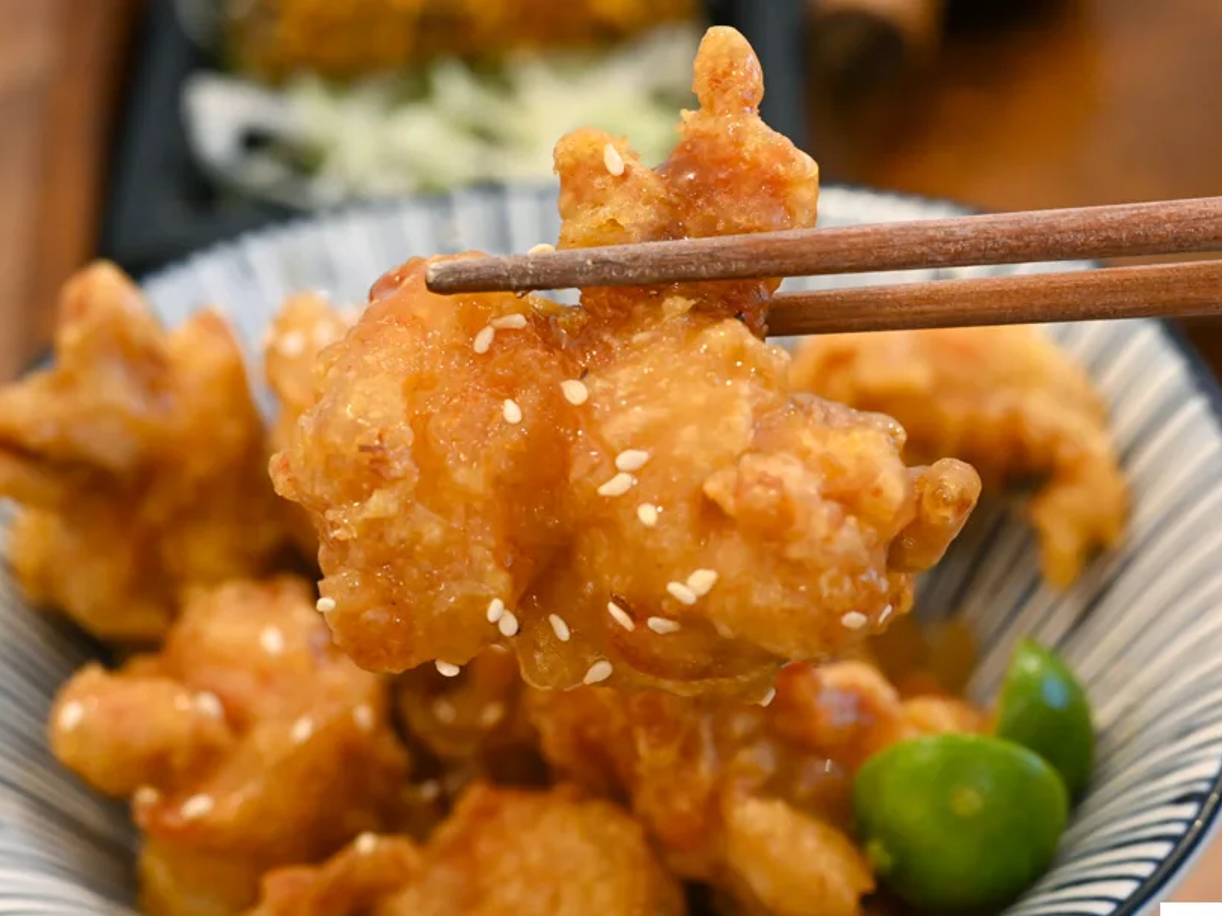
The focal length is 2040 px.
The straight-line distance between the fried chicken piece at <617, 455> and the green calamansi lime at <959, 820> is 7.1 cm.
Checking the spot at <309, 669> against the fried chicken piece at <617, 455>, the farther from the camera turns out to be the spot at <309, 669>.
Seen from the camera, the spot at <149, 619> lies at a depth of 31.8 cm.
